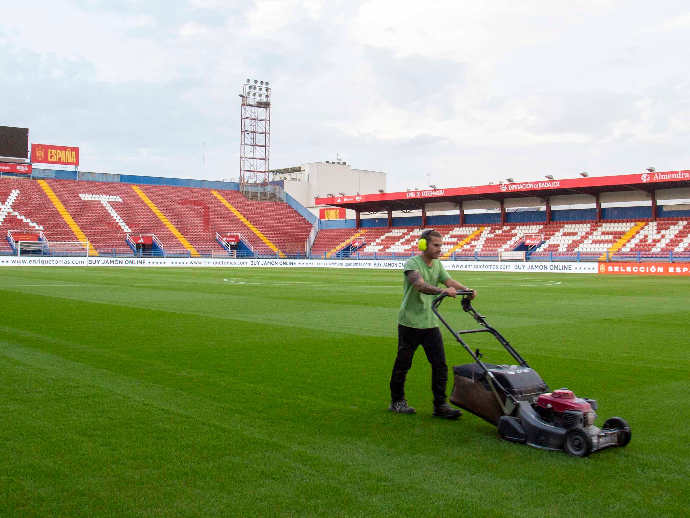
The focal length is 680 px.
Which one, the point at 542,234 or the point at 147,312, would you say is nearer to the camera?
the point at 147,312

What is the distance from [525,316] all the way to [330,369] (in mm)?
7611

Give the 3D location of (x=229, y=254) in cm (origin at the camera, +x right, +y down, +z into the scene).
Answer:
(-967, -32, 5750)

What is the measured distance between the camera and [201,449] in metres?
4.96

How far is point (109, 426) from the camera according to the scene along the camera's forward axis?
5.56 metres

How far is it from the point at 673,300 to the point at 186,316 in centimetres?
1298

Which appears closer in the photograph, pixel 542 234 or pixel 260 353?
pixel 260 353

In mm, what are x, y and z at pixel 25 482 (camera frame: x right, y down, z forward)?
(-1988, 1391, 4251)

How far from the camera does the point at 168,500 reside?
3.98 meters

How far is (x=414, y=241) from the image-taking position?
56.4 m

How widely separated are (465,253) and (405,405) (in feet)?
158

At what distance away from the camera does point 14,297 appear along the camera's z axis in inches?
706

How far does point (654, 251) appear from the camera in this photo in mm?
43704

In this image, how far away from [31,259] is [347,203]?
26936 mm

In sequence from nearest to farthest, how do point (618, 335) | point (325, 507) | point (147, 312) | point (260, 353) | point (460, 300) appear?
point (325, 507) < point (260, 353) < point (618, 335) < point (147, 312) < point (460, 300)

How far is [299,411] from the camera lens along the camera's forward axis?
6.14 meters

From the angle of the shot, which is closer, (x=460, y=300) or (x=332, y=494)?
(x=332, y=494)

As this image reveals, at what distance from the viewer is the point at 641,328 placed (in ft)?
40.1

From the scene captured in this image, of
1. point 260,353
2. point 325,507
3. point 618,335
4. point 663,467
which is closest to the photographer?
point 325,507

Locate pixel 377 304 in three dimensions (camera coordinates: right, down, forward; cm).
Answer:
(84, 117, 1762)

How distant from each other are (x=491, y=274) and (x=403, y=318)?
107 feet

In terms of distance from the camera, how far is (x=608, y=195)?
5033cm

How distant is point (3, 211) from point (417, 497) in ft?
187
